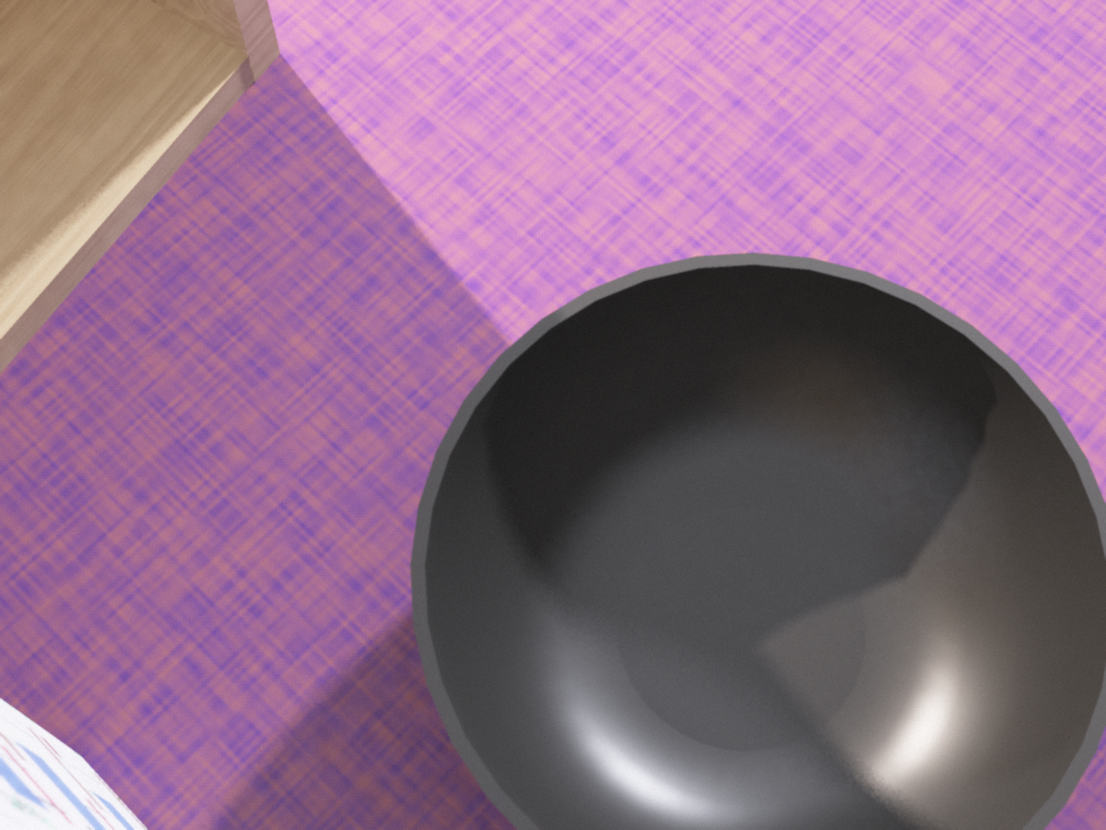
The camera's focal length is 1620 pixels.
Between pixel 511,143 and the bowl at 763,563, how far is it, in mm?
About 131 mm
quick q: the bowl at 763,563 farther from cam than pixel 905,50? True or false?
False
Going by depth from the camera, is pixel 511,143 the nearer one relative to pixel 600,355? True or false?
False
Is pixel 900,274 more than 260 mm from where the picture was taken? True or false?
True
Distance, pixel 200,438 to pixel 600,355, in mm?
About 101 mm
